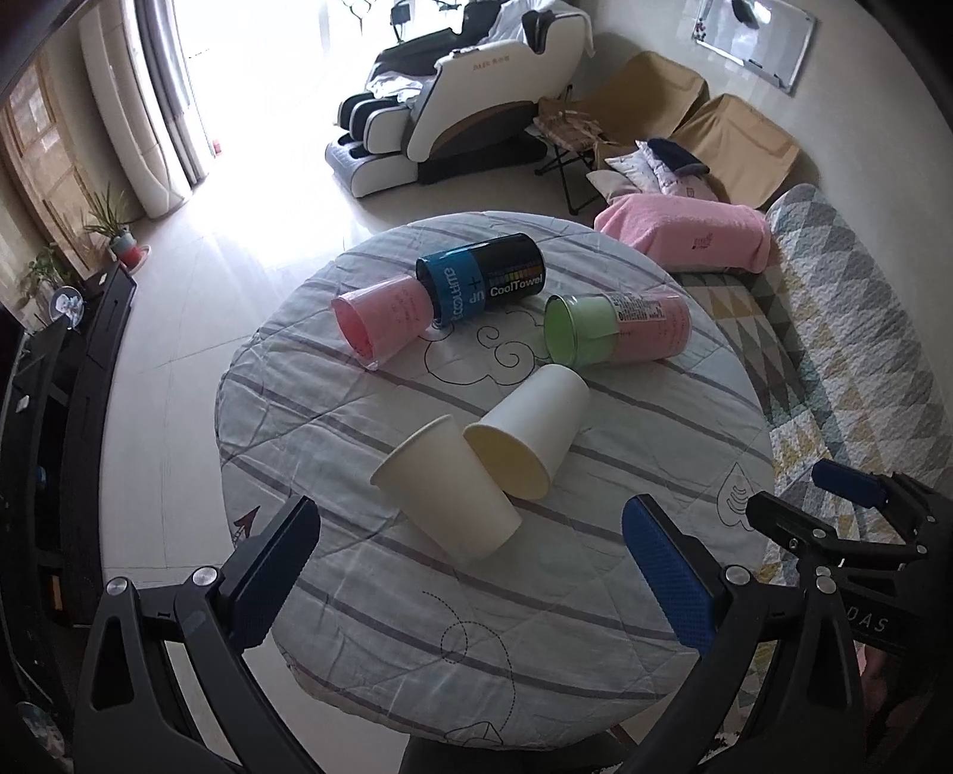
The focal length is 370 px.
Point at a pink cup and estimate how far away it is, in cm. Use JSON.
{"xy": [379, 318], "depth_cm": 27.4}
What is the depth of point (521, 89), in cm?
127.2
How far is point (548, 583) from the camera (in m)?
0.243
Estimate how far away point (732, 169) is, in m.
0.935
